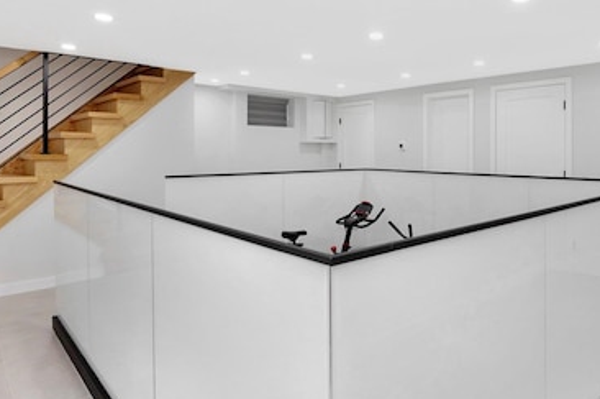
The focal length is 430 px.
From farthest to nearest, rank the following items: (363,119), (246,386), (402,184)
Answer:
(363,119)
(402,184)
(246,386)

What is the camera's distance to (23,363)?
315 centimetres

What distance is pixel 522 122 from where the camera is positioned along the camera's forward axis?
5078 millimetres

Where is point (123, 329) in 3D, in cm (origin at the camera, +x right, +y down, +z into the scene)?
(-82, 61, 225)

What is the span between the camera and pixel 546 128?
4.82 metres

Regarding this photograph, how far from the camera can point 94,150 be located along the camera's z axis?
16.5ft

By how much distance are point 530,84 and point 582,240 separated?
3.81 metres

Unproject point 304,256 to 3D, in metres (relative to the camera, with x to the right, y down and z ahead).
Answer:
(0.02, 0.13, 1.05)

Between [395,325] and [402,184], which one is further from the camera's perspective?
[402,184]

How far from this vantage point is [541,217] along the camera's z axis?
1.60 m

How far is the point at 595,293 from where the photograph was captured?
77.9 inches

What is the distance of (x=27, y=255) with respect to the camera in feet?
15.6

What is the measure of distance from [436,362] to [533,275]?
0.63 m

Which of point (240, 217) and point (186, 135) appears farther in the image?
point (186, 135)

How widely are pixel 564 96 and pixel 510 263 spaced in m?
4.22

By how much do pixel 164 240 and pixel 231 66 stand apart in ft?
12.2

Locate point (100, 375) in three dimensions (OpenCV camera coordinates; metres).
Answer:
(-1.07, 0.96, 2.65)

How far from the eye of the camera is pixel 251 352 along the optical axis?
1268 mm

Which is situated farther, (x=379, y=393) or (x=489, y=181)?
(x=489, y=181)

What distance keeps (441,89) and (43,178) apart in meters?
5.07

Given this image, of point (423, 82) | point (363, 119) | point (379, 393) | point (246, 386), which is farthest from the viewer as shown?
point (363, 119)

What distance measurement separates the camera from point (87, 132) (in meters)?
5.16

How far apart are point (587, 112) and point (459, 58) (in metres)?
1.65
